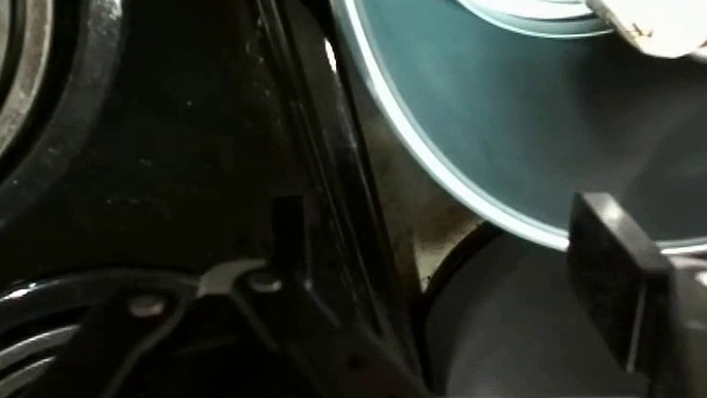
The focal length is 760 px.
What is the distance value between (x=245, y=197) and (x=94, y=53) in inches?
3.27

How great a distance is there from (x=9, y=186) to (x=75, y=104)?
0.037m

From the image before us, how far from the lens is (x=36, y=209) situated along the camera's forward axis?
0.856ft

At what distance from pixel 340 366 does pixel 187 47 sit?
172 mm

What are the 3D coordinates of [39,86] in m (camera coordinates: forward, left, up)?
(0.227, 0.096, 0.035)

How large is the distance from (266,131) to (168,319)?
16.6 cm

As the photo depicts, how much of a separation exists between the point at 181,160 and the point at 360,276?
10.2 centimetres

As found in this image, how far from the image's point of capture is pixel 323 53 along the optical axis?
264mm

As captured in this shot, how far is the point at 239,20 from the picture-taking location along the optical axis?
24.6cm

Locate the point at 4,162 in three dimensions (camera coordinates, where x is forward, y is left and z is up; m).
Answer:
(0.239, 0.113, 0.012)

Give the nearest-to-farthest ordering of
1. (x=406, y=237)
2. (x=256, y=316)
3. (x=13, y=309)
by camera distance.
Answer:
(x=256, y=316), (x=13, y=309), (x=406, y=237)

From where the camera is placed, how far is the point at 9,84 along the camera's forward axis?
223 millimetres

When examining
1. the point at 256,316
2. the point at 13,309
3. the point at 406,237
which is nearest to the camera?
the point at 256,316

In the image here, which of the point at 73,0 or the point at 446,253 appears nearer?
the point at 73,0

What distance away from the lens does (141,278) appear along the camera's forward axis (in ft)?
0.956

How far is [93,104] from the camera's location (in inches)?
9.51

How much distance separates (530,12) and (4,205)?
19.8 centimetres

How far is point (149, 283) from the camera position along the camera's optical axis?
29.3 cm

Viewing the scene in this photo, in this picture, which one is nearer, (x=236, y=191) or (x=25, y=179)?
(x=25, y=179)

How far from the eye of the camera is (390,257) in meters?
0.326

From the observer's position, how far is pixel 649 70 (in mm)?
296

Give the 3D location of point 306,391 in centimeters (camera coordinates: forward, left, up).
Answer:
(9.4, 0.6, -2.4)

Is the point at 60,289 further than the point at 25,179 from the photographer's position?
Yes
